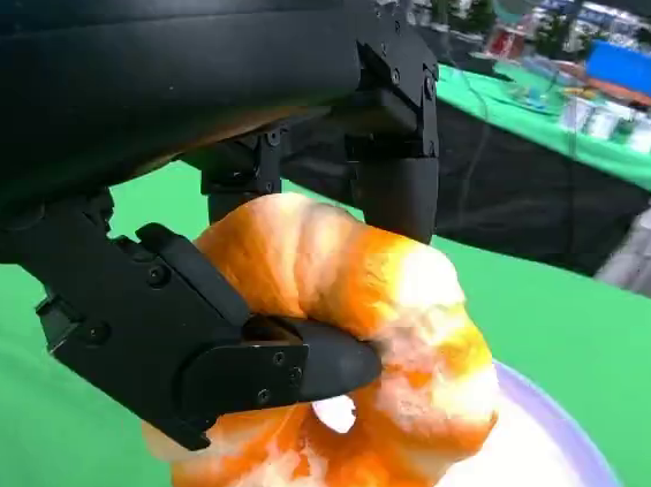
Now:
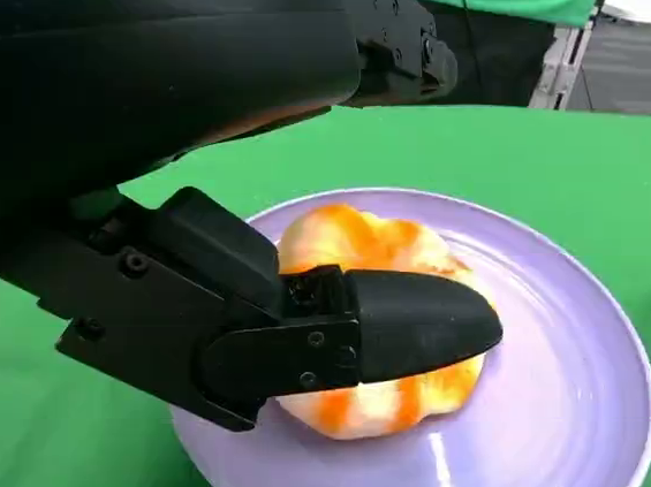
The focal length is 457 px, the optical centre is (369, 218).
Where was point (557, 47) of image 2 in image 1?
out of view
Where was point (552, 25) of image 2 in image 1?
[649, 193]
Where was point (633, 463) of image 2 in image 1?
out of view
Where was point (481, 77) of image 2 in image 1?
[570, 221]
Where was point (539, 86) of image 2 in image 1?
[628, 243]
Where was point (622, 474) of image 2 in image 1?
out of view
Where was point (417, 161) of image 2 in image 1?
[491, 315]
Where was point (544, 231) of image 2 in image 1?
[586, 422]
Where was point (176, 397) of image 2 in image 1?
on the gripper
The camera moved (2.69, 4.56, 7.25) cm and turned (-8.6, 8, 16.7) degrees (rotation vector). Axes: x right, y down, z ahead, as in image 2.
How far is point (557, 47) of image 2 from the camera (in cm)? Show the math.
Match in image 1: out of view, so can't triangulate
Depth by eye ≈ 91.5 cm
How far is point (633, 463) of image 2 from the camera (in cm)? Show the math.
Match in image 1: out of view, so can't triangulate
Depth by eye ≈ 15.3 cm
